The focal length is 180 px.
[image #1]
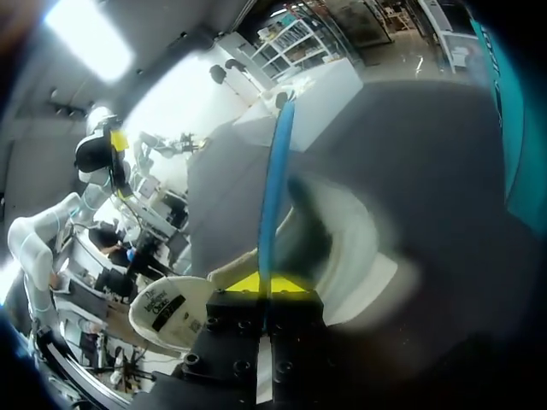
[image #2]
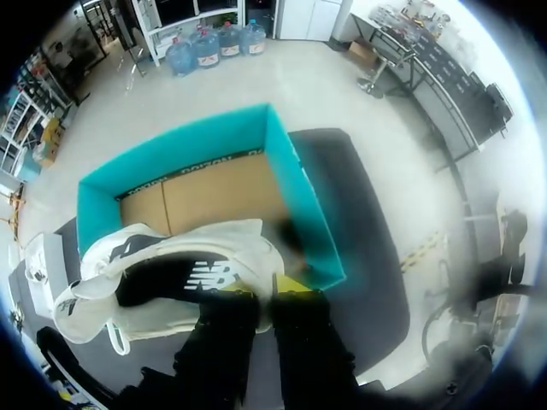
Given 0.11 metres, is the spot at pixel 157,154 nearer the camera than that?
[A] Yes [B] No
B
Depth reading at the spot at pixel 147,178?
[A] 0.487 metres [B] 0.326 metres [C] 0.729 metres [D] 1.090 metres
B
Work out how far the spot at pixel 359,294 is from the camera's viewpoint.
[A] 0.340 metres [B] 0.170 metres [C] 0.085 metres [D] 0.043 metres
A
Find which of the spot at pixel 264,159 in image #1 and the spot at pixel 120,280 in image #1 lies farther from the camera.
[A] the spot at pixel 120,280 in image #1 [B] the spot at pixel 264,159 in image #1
A
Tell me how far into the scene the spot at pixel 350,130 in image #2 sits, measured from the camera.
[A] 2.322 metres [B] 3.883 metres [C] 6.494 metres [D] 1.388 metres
D
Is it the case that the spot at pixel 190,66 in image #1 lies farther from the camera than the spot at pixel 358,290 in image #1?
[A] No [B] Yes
B
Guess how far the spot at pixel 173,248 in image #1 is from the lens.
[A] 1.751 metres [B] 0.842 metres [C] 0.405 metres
A
